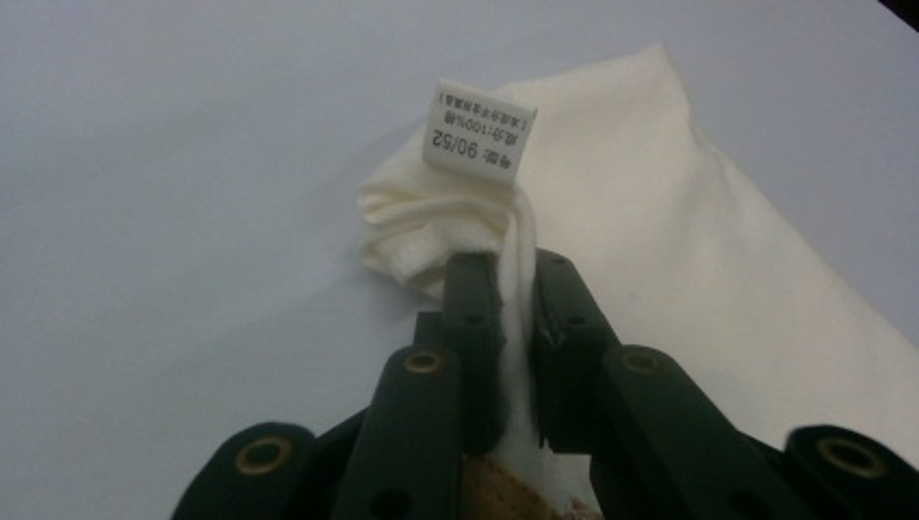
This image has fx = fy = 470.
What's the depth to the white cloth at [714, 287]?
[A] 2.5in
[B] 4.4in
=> B
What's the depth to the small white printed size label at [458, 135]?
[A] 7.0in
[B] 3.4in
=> B
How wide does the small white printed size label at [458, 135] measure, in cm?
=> 1.8cm
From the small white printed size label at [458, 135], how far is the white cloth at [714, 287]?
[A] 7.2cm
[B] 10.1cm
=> A
